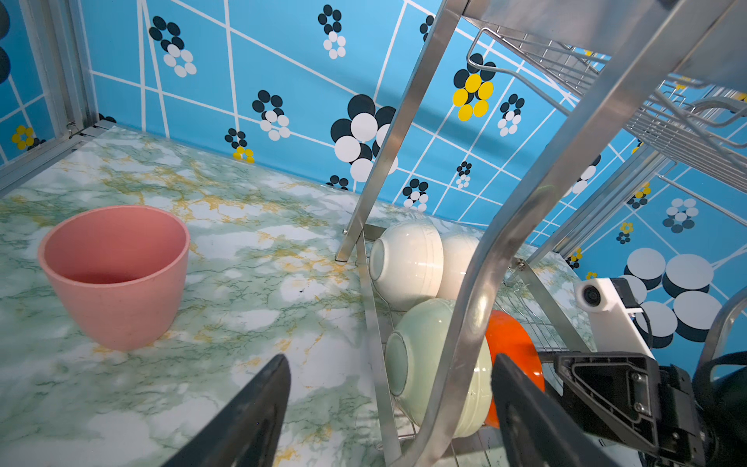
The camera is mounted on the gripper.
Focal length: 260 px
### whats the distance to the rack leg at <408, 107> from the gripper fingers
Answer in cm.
26.2 cm

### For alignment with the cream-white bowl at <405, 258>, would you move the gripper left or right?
Right

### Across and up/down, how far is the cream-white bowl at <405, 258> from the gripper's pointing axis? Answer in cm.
Right 2.5 cm / down 9.2 cm

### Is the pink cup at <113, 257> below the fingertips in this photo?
No

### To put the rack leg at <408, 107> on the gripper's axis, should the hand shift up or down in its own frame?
Up

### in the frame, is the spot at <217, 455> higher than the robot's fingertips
No

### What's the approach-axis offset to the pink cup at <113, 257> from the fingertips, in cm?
12.9 cm

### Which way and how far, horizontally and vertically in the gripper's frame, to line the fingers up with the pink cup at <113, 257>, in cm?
Left 24.1 cm / down 4.3 cm

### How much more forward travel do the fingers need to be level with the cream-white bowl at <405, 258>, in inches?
7.8 in

